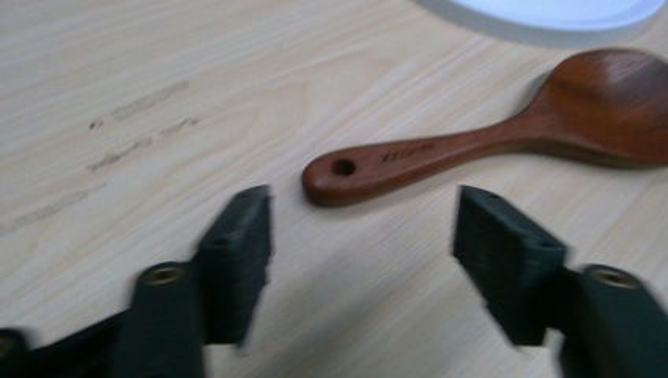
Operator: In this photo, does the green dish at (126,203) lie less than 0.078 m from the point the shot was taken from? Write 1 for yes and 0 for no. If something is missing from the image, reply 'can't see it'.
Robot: can't see it
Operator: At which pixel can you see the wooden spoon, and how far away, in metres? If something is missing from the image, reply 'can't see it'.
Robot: (490,137), 0.155 m
